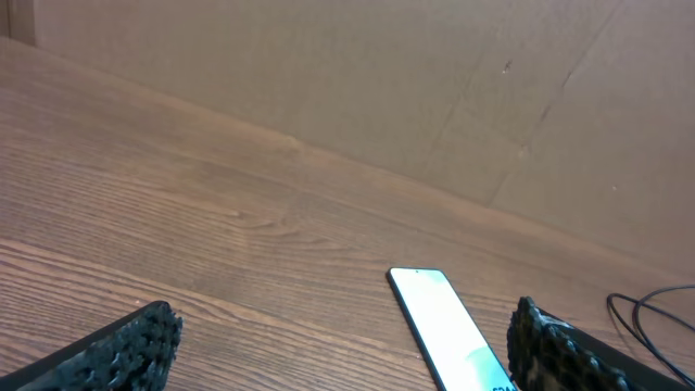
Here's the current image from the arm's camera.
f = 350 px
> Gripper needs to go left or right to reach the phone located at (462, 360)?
Confirmed: right.
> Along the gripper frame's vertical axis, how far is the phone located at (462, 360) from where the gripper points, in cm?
Go 19.9 cm down.
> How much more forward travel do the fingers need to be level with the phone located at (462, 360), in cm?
The phone located at (462, 360) is 14.8 cm ahead.
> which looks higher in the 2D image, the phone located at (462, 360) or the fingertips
The fingertips are higher in the 2D image.
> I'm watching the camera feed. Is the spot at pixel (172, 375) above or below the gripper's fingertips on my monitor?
In the shot, the spot at pixel (172, 375) is below the gripper's fingertips.
